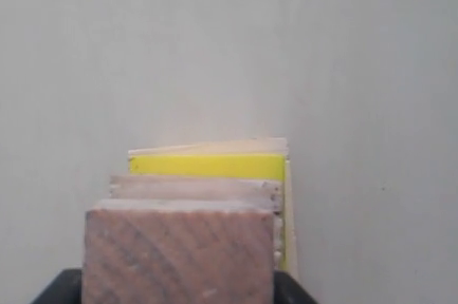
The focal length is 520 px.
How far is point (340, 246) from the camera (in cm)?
32.8
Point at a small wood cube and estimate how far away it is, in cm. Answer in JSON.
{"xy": [208, 302], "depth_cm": 10.4}
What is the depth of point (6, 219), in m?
0.35
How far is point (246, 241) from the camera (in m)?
0.10
